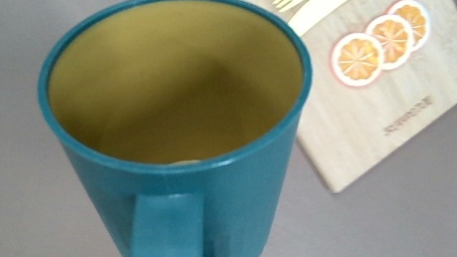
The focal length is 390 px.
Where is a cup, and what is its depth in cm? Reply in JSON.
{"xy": [173, 93], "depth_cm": 16.8}
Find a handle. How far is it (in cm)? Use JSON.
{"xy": [167, 244], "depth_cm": 10.0}
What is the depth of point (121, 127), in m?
0.168
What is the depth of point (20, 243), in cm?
38.9
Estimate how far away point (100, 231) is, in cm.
40.2
